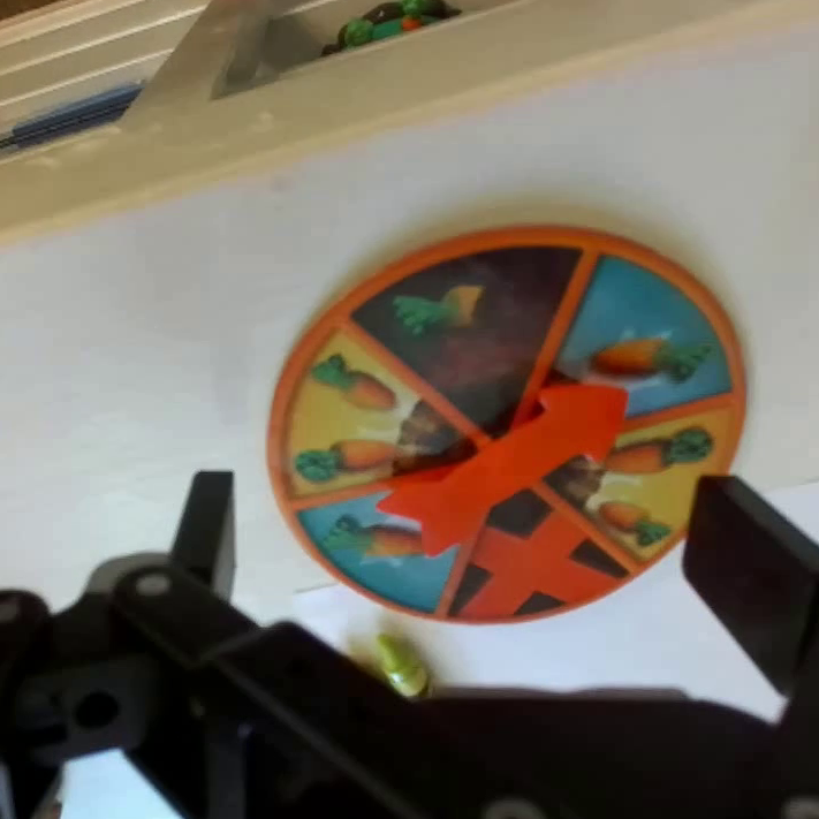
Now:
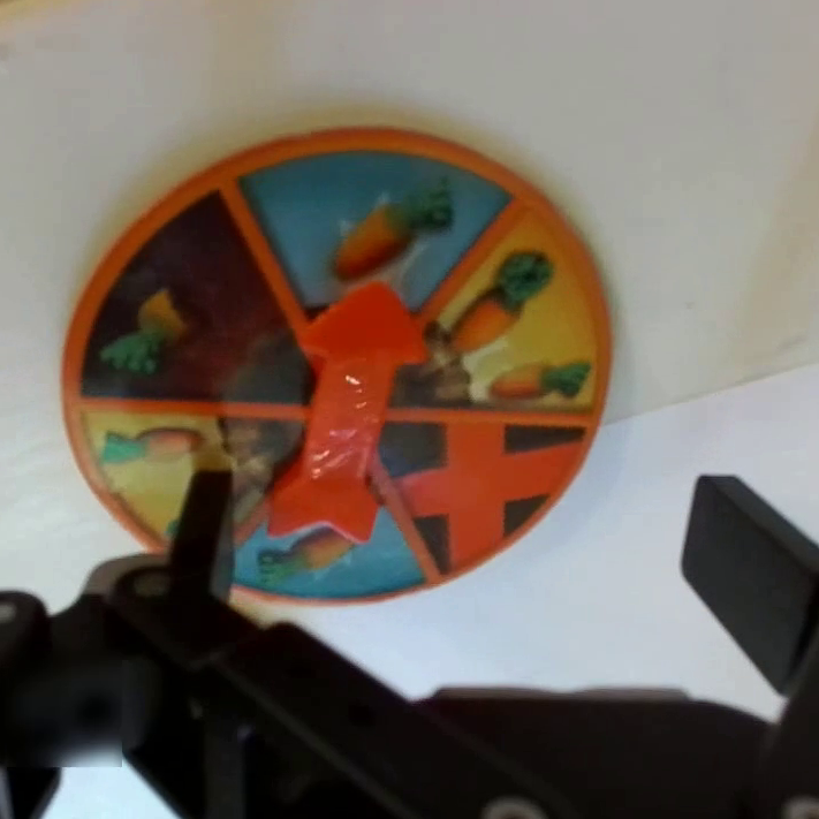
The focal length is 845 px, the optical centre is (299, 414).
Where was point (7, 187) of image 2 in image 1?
[266, 281]
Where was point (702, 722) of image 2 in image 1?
on the gripper
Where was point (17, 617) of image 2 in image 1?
on the gripper
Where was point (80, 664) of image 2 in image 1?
on the gripper
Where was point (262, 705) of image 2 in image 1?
on the gripper
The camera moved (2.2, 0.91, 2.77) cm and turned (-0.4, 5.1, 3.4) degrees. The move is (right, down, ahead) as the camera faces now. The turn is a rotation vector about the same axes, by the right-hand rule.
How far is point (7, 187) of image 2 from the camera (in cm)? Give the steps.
Match in image 1: (266, 281)
Lens distortion: small
Corrected for the turn = (266, 281) rotated by (0.4, -5.1, -3.4) degrees = (182, 278)
Shift in x = 182 - 7 = 175 px
Pixels from centre = 182 - 299 = -117 px
Depth = (focal length · move right - pixels from centre · move ahead) / shift = (845 · 2.2 - (-117) · 2.77) / 175 = (1859 - (-324.09)) / 175 = 2183.09 / 175 = 12.5 cm
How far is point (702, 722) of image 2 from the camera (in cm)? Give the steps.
Match in image 1: it moves with the camera, so can't triangulate
Depth ≈ 9.2 cm
